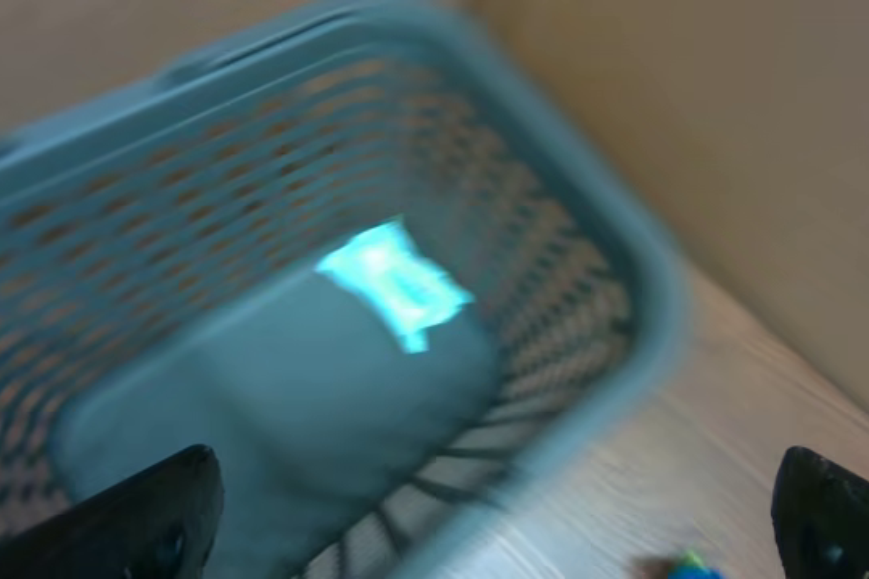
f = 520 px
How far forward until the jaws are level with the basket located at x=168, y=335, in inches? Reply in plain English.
Measured along the approach axis, the fingertips are short of the basket located at x=168, y=335 by 12.4 in.
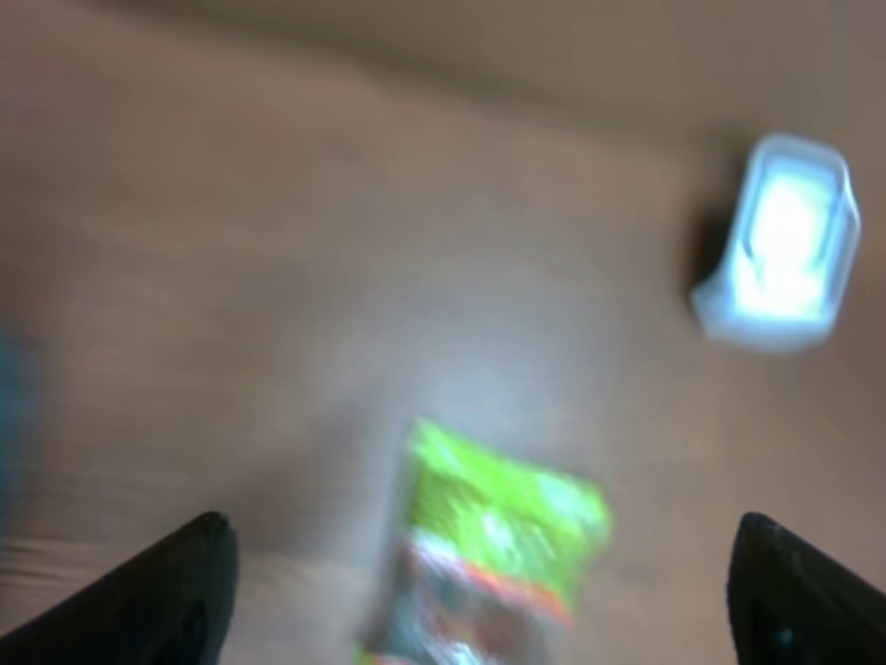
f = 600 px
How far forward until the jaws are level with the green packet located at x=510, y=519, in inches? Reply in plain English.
Measured along the approach axis, the fingertips are short of the green packet located at x=510, y=519 by 10.4 in.
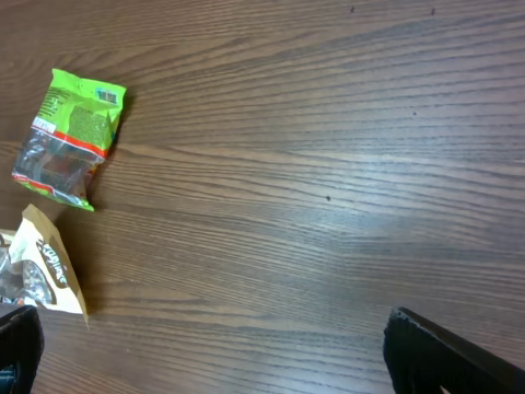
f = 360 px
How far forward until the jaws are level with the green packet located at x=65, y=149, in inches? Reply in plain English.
Measured along the approach axis, the fingertips are short of the green packet located at x=65, y=149 by 13.8 in.
